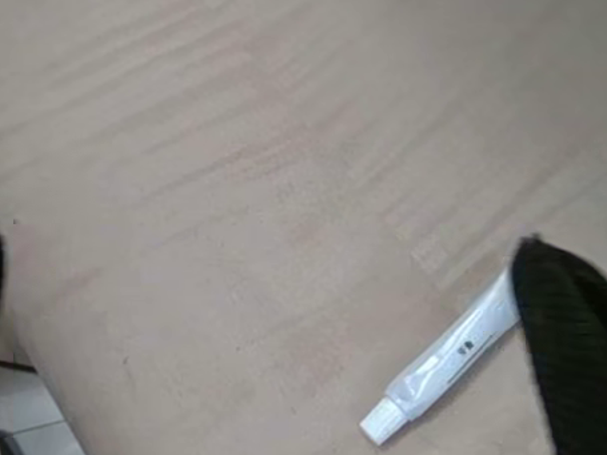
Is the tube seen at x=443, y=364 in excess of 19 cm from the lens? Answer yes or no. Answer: yes
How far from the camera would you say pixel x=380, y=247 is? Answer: It's 29 cm away.
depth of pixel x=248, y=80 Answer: 32 cm.
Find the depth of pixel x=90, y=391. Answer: Approximately 27 cm.
